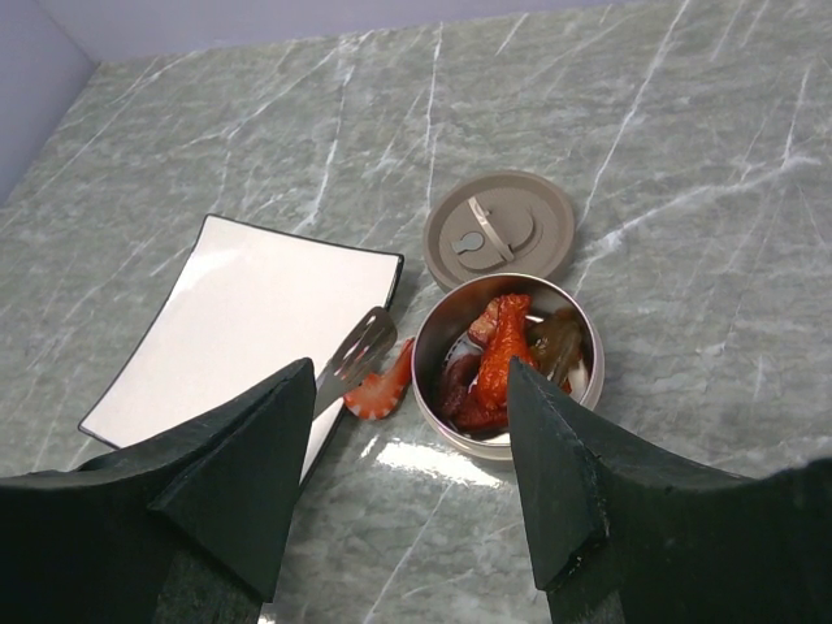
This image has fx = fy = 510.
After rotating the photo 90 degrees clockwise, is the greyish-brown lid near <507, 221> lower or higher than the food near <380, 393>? lower
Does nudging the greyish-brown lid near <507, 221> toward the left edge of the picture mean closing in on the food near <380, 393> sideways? yes
